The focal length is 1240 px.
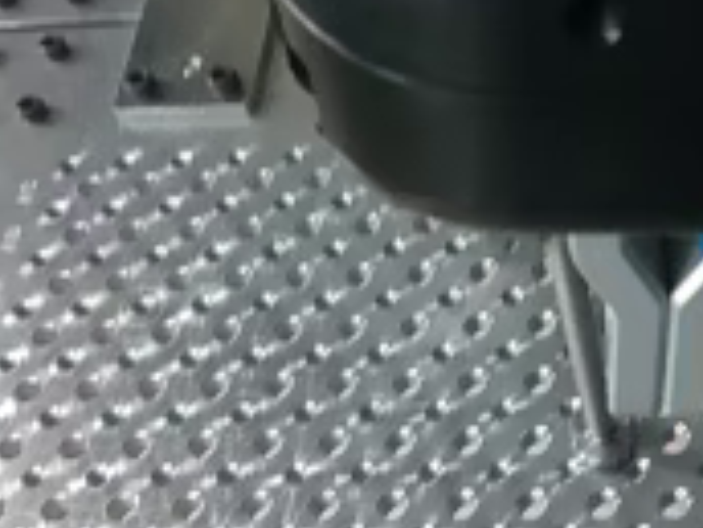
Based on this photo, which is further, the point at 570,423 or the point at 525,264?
the point at 525,264

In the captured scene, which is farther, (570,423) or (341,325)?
(341,325)

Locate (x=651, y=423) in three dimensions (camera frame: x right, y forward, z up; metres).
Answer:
(0.085, 0.344, -0.045)

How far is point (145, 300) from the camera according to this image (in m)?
0.419

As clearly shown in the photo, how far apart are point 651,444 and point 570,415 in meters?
0.027

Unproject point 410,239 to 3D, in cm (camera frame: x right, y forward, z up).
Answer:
(1.9, 40.4, 0.8)

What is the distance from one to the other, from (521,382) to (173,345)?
0.112 m

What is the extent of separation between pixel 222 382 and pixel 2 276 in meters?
0.094

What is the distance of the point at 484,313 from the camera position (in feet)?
1.253

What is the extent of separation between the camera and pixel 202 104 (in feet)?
1.493

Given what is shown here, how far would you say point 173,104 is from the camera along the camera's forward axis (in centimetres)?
45.9

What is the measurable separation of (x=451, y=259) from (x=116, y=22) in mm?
182

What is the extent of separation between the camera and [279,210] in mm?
425

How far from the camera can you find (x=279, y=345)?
0.393 metres

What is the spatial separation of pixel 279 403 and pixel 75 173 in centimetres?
12.8

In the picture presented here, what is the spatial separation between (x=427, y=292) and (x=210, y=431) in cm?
7.8

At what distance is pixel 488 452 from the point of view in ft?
1.159

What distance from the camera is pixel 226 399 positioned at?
387 millimetres

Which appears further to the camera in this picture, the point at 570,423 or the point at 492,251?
the point at 492,251

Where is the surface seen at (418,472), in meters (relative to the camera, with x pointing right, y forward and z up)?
(0.019, 0.356, -0.060)

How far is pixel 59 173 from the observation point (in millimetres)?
461
